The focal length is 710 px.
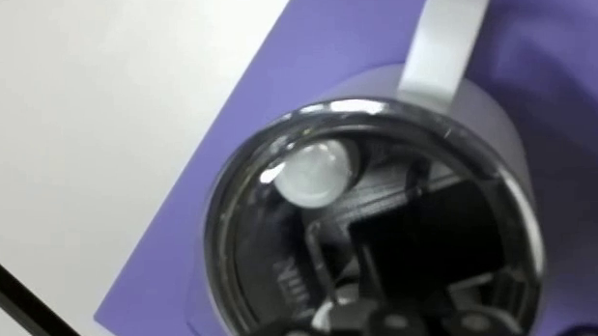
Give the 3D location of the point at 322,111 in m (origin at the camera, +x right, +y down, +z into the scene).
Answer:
(0.005, -0.014, 0.174)

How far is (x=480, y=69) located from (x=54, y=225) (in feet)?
0.643

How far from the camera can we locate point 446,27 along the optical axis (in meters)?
0.175

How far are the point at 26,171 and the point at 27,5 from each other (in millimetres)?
73

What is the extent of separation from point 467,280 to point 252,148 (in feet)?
0.205

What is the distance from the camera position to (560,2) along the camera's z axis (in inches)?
9.52

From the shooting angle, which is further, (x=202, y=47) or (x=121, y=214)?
(x=121, y=214)

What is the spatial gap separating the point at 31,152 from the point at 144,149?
5.6 centimetres

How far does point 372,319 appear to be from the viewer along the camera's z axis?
12.8 cm

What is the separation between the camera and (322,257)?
18.9cm

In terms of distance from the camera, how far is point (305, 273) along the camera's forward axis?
0.629 feet

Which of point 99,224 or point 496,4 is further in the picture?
point 99,224

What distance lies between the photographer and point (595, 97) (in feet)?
0.805

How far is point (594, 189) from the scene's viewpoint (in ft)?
0.826

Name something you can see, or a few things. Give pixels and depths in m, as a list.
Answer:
- handle [446,36]: 0.175 m

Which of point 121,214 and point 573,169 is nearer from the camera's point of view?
point 573,169

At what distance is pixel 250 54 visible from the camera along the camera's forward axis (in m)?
0.275

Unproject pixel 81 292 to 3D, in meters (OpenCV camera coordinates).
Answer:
(-0.101, 0.058, 0.323)
